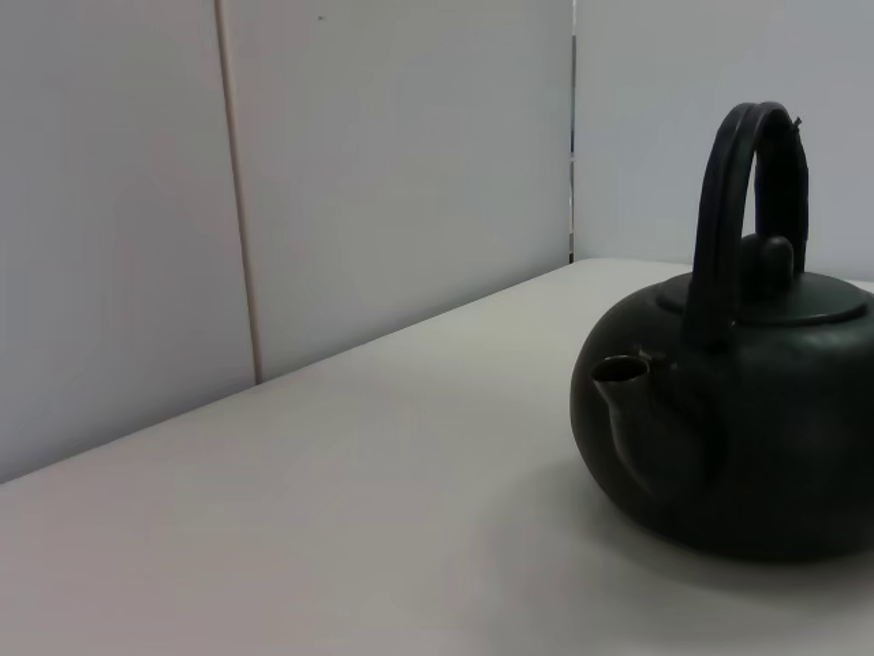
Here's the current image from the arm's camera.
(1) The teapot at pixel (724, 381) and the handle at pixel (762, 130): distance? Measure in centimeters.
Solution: 9.0 cm
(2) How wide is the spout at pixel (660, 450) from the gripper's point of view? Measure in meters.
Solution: 0.021 m
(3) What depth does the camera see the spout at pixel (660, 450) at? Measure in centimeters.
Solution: 26.1 cm
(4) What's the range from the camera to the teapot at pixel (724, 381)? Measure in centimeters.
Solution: 26.8 cm
